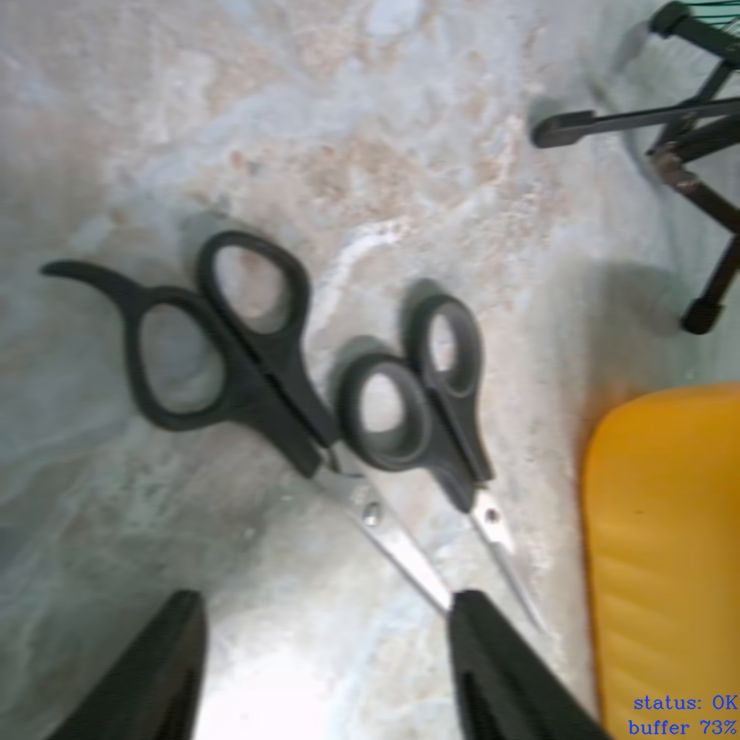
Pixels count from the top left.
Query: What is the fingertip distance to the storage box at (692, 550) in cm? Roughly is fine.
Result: 15
